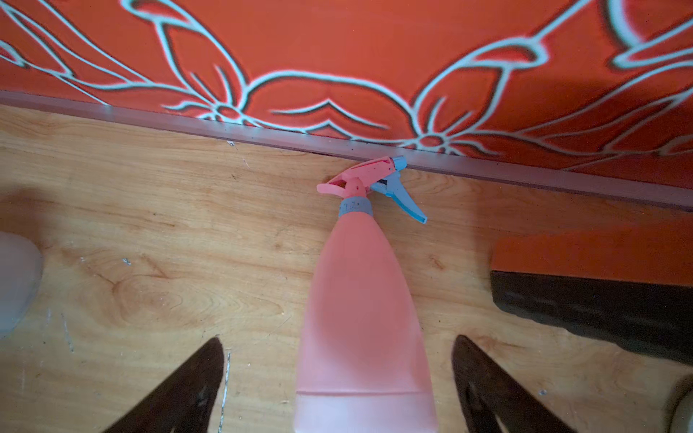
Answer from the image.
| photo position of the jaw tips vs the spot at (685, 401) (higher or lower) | Higher |
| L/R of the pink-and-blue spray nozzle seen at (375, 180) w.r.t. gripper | Right |
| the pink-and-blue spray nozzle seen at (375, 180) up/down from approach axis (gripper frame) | Up 9 mm |
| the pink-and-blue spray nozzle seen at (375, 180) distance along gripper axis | 157 mm |
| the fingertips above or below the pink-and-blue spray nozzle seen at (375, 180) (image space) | Below |
